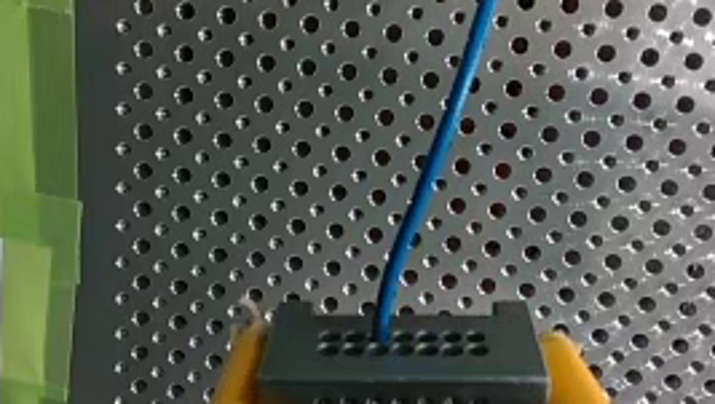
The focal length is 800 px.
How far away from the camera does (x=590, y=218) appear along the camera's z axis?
0.394 meters

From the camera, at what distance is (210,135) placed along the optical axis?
40.8cm

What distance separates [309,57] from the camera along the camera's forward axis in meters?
0.394

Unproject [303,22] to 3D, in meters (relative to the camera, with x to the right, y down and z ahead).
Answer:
(-0.026, -0.086, 0.393)

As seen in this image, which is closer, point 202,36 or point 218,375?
point 202,36

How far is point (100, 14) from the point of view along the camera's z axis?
40.1cm

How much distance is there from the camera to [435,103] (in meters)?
0.391

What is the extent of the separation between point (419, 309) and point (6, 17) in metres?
0.249

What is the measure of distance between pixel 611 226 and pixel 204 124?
0.693ft

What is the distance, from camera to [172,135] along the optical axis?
410 millimetres

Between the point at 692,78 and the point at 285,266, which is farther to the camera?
the point at 285,266

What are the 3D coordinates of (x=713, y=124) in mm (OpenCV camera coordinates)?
(169, -37, 378)

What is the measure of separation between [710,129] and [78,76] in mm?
308

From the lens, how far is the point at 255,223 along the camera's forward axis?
1.374 feet

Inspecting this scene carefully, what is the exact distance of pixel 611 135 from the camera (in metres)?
0.385

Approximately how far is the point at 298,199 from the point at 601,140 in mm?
152

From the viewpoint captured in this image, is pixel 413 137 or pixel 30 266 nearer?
pixel 413 137
